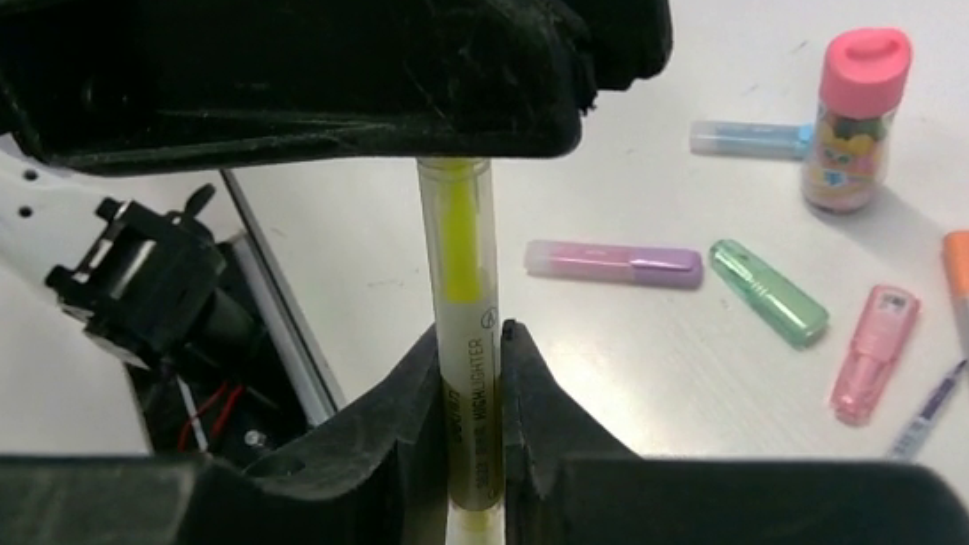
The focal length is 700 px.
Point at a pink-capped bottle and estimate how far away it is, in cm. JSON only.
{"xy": [866, 59], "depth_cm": 35.9}
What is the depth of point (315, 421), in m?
0.464
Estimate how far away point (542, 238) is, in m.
0.501
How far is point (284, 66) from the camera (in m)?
0.083
